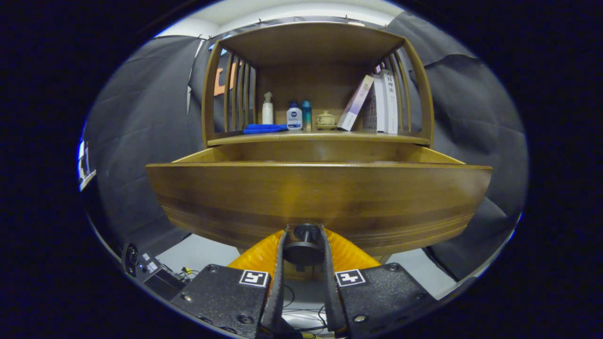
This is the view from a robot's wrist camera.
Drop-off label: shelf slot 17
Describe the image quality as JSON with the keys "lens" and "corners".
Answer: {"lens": "fisheye", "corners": "black"}
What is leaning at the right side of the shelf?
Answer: It is a set of upright books or slim boxes, with one tilted to the left.
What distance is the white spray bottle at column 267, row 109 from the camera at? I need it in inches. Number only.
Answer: 21.2
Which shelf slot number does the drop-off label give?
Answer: The label gives shelf slot 17.
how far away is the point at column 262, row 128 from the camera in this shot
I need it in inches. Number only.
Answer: 18.4
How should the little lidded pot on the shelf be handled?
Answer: Gently, keeping it upright.
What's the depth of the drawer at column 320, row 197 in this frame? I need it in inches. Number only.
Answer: 5.3
